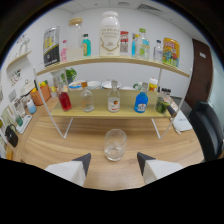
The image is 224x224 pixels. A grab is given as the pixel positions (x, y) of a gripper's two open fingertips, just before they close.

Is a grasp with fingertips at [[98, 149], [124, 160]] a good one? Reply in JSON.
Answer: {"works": false, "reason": "slips"}

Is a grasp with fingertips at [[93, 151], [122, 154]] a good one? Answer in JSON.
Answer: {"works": false, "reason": "slips"}

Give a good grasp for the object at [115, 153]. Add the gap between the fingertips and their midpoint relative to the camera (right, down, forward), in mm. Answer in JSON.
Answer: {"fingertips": [[101, 140], [129, 143]], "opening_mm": 86, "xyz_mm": [10, 91, 256]}

